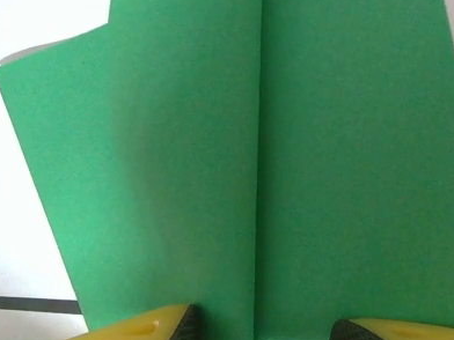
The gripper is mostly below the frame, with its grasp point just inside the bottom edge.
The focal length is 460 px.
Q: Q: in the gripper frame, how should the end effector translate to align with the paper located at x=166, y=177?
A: left: 2.2 centimeters and up: 3.0 centimeters
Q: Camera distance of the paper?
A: about 8.6 centimeters
